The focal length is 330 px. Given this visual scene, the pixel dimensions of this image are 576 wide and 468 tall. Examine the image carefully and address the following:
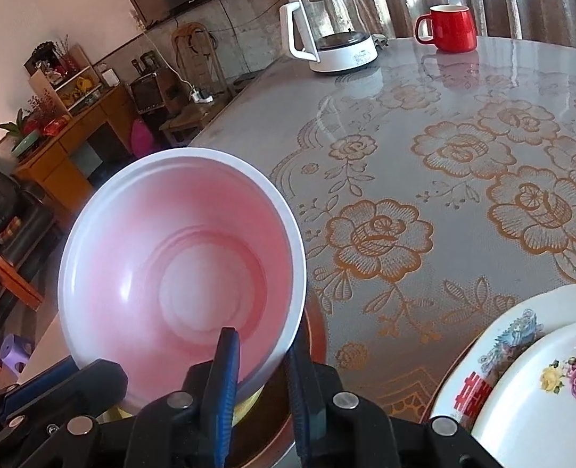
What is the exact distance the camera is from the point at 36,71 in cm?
197.3

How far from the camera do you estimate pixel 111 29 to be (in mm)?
2022

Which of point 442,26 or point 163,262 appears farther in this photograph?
point 442,26

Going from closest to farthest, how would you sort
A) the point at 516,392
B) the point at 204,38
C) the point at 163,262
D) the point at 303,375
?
the point at 303,375 < the point at 516,392 < the point at 163,262 < the point at 204,38

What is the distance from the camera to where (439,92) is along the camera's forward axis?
0.399m

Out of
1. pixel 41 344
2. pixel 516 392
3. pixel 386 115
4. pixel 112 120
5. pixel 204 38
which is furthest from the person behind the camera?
pixel 112 120

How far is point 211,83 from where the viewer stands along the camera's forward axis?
2.106 metres

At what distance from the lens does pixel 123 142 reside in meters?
2.568

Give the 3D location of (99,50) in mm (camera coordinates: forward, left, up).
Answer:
(2230, 1634, 1677)

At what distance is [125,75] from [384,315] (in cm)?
296.8

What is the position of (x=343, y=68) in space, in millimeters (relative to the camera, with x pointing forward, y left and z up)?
(521, -102, 292)

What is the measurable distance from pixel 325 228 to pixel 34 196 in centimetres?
264.0

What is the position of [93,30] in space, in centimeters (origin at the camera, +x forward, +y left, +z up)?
(205.4, 162.5, 181.2)

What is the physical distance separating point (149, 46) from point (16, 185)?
1.537 meters

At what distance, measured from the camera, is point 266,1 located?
63.56 inches

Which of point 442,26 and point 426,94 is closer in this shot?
point 426,94

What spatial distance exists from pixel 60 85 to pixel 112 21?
79.9cm

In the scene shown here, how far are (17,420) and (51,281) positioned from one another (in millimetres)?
2569

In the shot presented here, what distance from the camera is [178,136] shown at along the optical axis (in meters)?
2.144

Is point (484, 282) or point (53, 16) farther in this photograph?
point (53, 16)

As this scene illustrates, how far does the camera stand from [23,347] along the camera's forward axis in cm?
148.5

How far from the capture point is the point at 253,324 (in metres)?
0.151

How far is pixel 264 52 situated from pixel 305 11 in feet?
5.444
